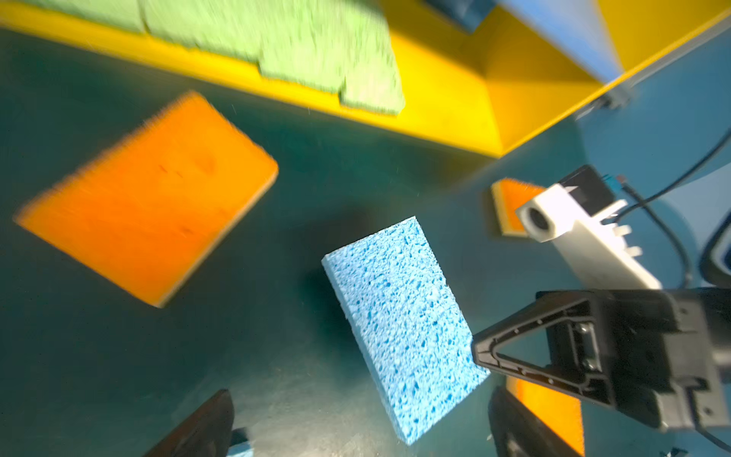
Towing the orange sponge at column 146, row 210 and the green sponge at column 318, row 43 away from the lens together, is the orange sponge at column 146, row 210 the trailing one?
yes

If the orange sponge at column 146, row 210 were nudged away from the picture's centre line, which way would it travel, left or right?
left

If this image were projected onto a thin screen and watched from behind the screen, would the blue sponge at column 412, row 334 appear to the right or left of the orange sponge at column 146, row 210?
left

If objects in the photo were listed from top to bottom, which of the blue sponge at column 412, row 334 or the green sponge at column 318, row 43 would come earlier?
the green sponge

